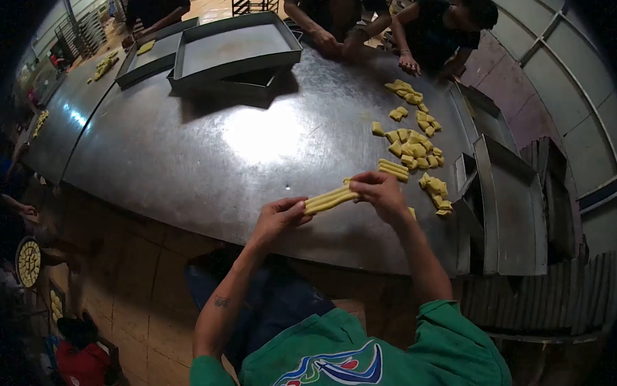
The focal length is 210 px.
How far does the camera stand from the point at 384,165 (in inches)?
22.15

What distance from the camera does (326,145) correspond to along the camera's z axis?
58.1 centimetres

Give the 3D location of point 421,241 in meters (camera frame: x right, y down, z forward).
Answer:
(0.206, 0.086, 0.340)

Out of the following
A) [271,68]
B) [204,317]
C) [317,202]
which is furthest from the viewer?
[271,68]

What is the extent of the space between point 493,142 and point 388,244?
0.46m

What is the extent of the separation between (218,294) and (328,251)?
26.2 centimetres

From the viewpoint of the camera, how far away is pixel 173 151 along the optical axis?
51.8cm

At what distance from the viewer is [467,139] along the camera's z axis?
2.222 ft

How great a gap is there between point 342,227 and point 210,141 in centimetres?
42.8

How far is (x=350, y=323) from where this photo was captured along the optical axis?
1.344ft

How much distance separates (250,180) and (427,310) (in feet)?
1.58

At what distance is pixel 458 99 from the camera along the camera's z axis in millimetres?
793

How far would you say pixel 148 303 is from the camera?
45.08 inches

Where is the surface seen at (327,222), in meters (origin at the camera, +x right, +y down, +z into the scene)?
(0.045, 0.069, 0.501)

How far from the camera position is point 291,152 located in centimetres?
55.9

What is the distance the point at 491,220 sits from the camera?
0.39 metres

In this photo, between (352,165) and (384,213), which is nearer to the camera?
(384,213)

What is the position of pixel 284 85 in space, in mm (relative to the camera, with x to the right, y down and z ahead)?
(-79, -353, 630)

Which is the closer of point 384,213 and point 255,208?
point 384,213

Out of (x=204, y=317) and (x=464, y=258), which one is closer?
(x=204, y=317)

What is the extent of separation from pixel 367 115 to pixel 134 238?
164.7cm

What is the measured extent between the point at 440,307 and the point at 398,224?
178mm

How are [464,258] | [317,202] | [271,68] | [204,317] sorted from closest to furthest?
[204,317]
[317,202]
[464,258]
[271,68]
